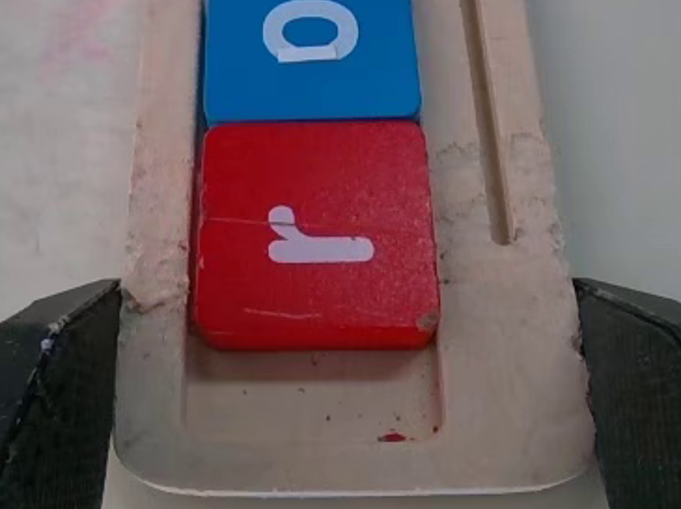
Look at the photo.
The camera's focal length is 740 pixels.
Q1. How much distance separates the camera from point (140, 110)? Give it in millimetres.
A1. ~108 millimetres

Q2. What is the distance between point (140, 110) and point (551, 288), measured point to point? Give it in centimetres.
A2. ~6.4 centimetres

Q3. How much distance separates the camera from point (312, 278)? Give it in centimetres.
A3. ~9.4 centimetres

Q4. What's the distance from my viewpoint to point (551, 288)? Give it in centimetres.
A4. ~10.0 centimetres

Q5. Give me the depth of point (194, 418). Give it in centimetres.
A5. ~9.3 centimetres

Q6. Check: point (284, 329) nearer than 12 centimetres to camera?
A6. Yes

